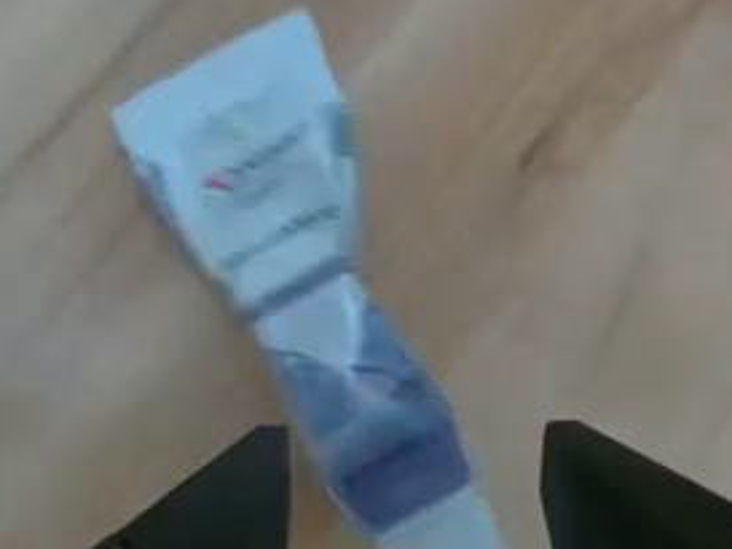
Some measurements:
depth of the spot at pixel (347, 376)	0.121 m
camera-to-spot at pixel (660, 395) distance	0.155 m
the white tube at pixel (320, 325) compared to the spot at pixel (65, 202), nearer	the white tube at pixel (320, 325)
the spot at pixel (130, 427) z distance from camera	0.139 m
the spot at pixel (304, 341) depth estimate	0.124 m
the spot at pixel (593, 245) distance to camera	0.160 m
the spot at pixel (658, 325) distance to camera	0.158 m
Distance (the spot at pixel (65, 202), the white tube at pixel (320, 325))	0.053 m
